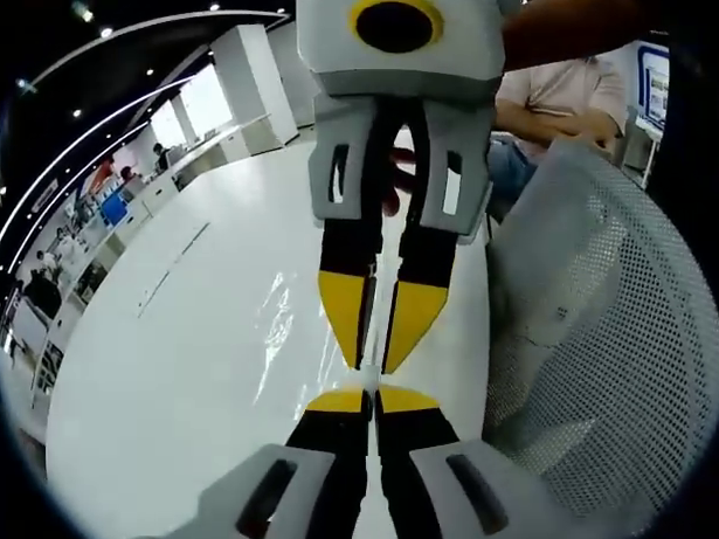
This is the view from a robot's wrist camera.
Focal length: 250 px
Q1. 3.9 inches — is the point at (x=208, y=365) closer than that to the camera? Return a boolean.
A1. False

Q2. Need to know if the point at (x=223, y=116) is further from the camera than the point at (x=291, y=189). Return a boolean.
A2. True

Q3. Tell me the depth offset from the point at (x=495, y=332) to the point at (x=230, y=133). (in inches) Leave out the unit.
A3. 90.3

Q4. How far away does the point at (x=518, y=333) sit from the point where this was shot? (in inches) Leave out the unit.
A4. 7.0

